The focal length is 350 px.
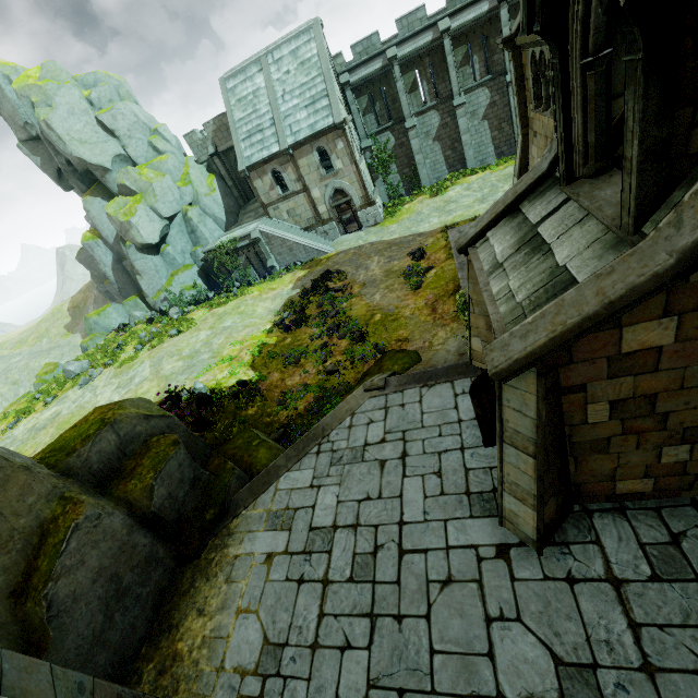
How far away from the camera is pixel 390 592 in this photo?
668 cm

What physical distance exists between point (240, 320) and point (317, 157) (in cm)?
1342

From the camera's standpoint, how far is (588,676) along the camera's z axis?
4.91 m

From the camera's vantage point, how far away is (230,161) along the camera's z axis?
3138 centimetres

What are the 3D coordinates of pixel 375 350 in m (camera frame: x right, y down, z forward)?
(1.13, 0.07, 14.71)

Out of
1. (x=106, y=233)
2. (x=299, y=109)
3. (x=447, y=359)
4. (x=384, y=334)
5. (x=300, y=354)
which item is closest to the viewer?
(x=447, y=359)

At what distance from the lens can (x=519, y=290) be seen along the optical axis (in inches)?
216

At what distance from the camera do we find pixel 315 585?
7348 mm

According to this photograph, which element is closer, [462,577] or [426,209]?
[462,577]

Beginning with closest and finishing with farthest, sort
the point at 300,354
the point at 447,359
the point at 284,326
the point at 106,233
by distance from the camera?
the point at 447,359 → the point at 300,354 → the point at 284,326 → the point at 106,233

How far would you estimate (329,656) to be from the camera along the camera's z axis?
629 cm

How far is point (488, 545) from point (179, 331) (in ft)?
72.5

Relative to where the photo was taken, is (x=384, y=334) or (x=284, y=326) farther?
(x=284, y=326)

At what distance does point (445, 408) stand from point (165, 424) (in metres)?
8.72

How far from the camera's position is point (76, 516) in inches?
298

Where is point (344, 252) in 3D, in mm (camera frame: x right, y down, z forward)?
(-368, -7234, 26156)

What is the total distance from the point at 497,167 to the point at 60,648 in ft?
105

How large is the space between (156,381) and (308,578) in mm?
14753

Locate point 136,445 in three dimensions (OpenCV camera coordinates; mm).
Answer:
(-6159, 2802, 10133)

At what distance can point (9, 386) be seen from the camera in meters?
49.5

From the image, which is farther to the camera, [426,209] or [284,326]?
[426,209]

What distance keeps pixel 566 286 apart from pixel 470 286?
12.4 ft

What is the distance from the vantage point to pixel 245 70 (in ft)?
85.6
